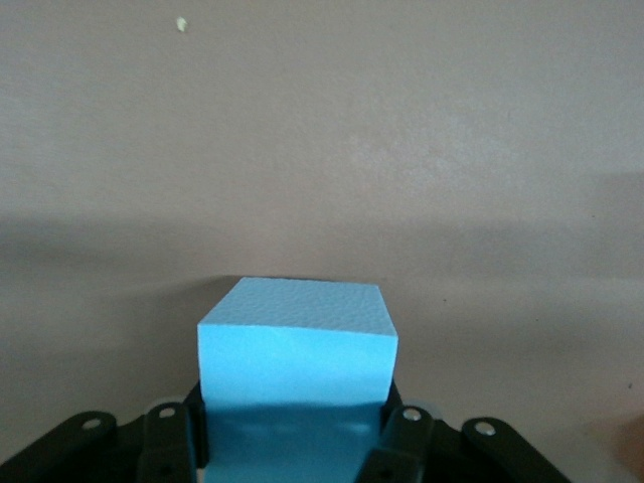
what is distance of the spot at (14,194) to the camera
The distance between the lens and the spot at (14,194) is 16.6 cm.
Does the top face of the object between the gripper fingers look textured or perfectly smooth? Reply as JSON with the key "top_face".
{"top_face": "textured"}
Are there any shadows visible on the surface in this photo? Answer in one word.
Yes
does the blue block at (295,353) sit further than 20 cm away from the lens
No
The spot at (307,324) is it farther from camera than the spot at (44,133)?
No
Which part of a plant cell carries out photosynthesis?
The chloroplast
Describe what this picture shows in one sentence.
A blue block sits between the black fingers of a gripper, in front of a plain greyish-beige surface with a small pale speck on it.
How far off is the spot at (273,339) from whoever took this picture?
From the viewpoint of this photo, the spot at (273,339) is 11.9 cm away.
